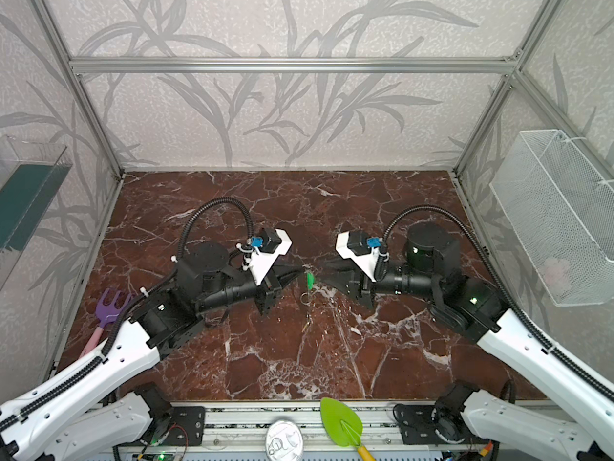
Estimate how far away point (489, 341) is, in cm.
48.8
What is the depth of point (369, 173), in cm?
124.6
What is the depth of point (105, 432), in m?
0.554
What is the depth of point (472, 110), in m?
1.107
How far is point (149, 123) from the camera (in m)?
1.130
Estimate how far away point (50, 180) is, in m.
0.713
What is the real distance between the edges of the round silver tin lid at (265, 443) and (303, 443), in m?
0.072
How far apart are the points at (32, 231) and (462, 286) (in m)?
0.749
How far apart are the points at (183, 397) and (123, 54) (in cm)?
86.0
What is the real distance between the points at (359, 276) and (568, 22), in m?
0.796
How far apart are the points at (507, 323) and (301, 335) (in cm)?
49.4
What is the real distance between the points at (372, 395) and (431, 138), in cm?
81.4
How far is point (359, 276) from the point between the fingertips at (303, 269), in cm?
10.8
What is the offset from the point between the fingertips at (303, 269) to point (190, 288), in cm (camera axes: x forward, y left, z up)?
-14.7, 17.0, 0.0
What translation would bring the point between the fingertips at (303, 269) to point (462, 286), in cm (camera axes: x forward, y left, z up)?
-11.9, -22.6, -0.3
